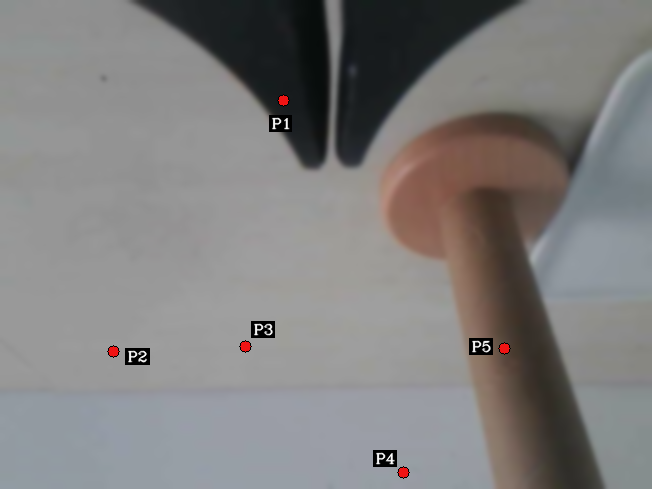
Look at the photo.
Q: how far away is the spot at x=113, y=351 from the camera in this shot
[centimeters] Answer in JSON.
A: {"answer_cm": 56.4}
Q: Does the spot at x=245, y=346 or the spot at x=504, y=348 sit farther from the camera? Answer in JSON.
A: {"answer": "spot at x=245, y=346"}
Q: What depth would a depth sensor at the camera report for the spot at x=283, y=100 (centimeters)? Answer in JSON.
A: {"answer_cm": 8.6}
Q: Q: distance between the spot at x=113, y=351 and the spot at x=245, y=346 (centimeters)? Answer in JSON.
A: {"answer_cm": 14.6}
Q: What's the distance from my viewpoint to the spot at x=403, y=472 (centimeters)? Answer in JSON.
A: {"answer_cm": 59.1}
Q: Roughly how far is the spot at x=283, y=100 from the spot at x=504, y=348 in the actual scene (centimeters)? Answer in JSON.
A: {"answer_cm": 22.3}
